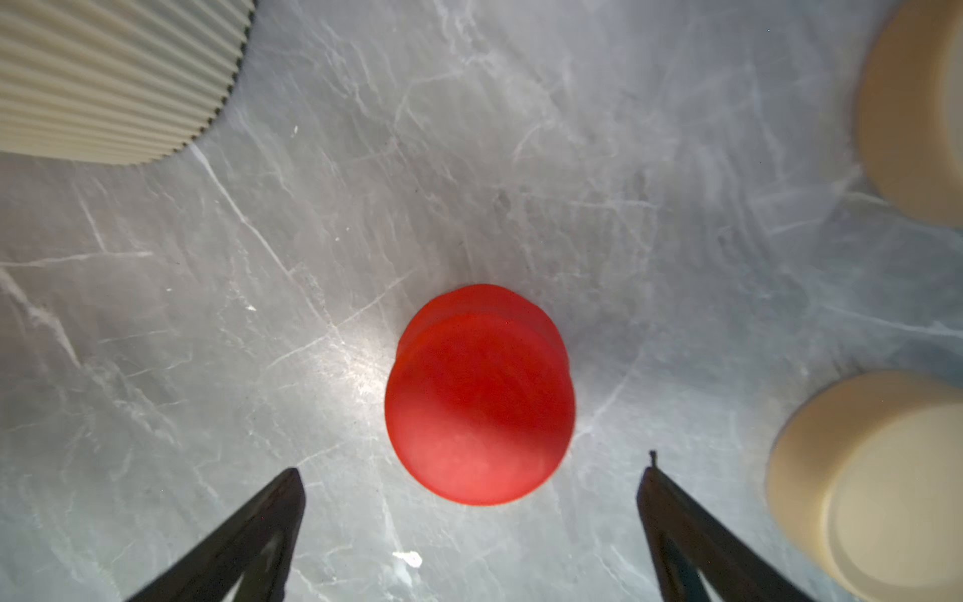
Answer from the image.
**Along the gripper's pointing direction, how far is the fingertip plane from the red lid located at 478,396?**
2.1 centimetres

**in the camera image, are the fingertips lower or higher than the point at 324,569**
Higher

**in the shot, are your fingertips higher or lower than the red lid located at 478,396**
Lower

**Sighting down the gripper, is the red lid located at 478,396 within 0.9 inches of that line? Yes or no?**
Yes

